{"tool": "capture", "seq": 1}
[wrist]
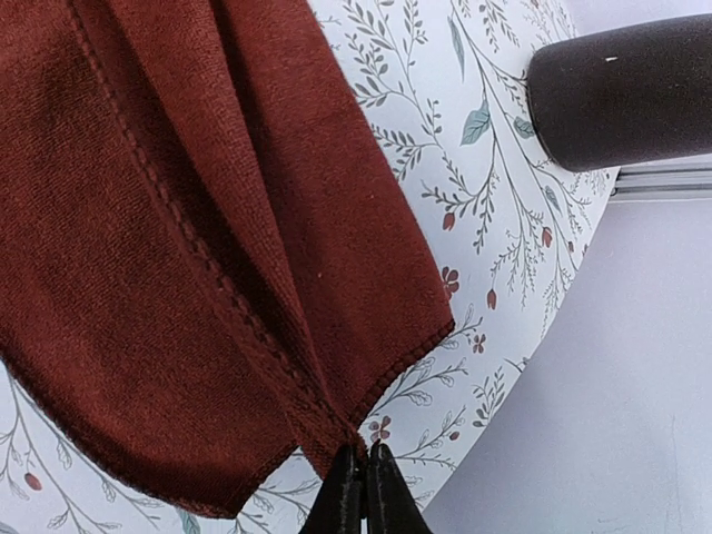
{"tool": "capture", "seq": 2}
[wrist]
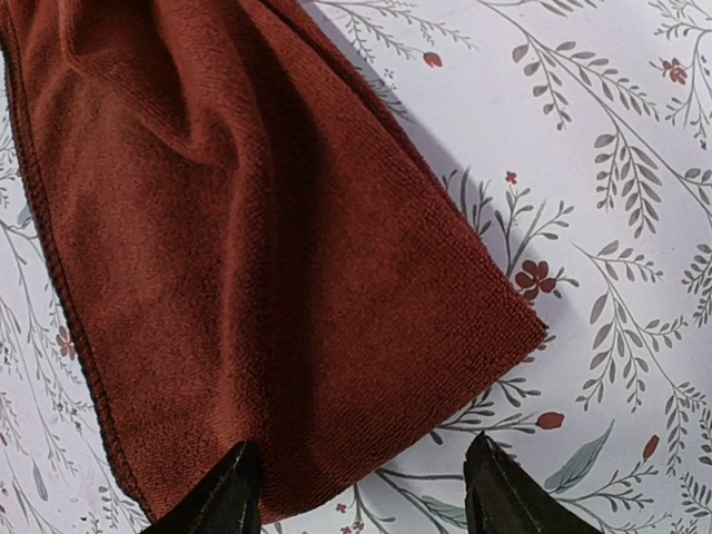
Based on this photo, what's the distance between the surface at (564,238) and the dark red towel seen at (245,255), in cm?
The distance is about 9.6 centimeters.
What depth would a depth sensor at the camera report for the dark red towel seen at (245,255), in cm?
Maybe 9.9 centimeters.
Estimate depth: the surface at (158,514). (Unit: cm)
It's 9.4 centimeters away.
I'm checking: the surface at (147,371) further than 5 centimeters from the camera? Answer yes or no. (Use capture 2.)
Yes.
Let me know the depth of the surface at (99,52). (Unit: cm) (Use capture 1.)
The surface at (99,52) sits about 8.9 centimeters away.
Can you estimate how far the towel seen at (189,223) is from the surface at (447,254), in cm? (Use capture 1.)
Roughly 12.4 centimeters in a straight line.
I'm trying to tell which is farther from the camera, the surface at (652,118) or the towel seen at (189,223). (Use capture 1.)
Looks like the surface at (652,118).
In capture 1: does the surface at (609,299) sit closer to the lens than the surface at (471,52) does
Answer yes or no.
No.
